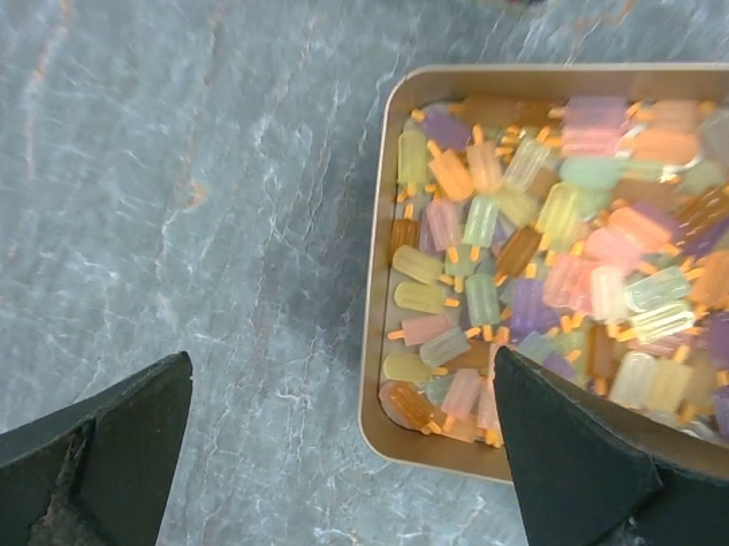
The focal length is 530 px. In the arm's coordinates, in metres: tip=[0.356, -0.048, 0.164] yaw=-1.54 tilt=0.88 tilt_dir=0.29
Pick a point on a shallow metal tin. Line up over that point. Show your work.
Shallow metal tin: at (424, 86)
Going straight down, the gripper lands at: (423, 322)
Error right in the image ≈ 0.005 m
Error up in the image ≈ 0.119 m
Image right, in the arm's axes = (cos(yaw), sin(yaw)) = (cos(-1.54), sin(-1.54)) = (0.031, -1.000)
Image up, in the arm's axes = (-sin(yaw), cos(yaw)) = (1.000, 0.031)
Move = error right × image right + error up × image up = 0.005 × (0.031, -1.000) + 0.119 × (1.000, 0.031) = (0.119, -0.001) m
Goal = tip + move = (0.356, -0.048) + (0.119, -0.001) = (0.475, -0.049) m
Distance to move = √(0.119² + (-0.001)²) = 0.119 m
Already lined up (within 0.02 m)? 0.119 ≥ 0.02, so no
